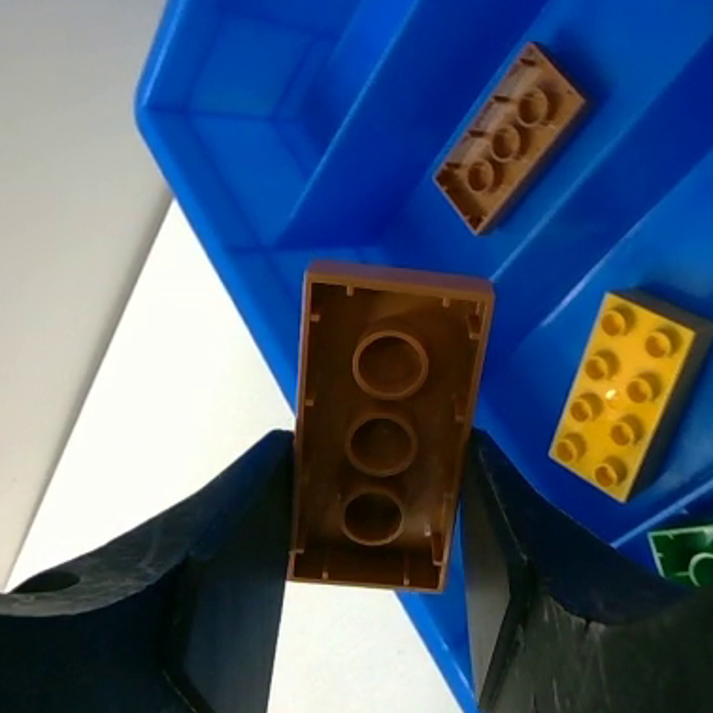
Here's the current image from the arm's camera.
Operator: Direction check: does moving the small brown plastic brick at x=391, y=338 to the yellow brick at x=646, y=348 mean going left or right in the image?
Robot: right
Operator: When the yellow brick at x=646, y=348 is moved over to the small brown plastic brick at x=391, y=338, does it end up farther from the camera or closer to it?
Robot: closer
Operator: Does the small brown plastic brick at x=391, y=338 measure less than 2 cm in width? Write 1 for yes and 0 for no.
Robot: 0
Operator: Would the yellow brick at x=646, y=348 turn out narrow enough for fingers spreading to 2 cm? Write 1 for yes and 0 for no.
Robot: 0
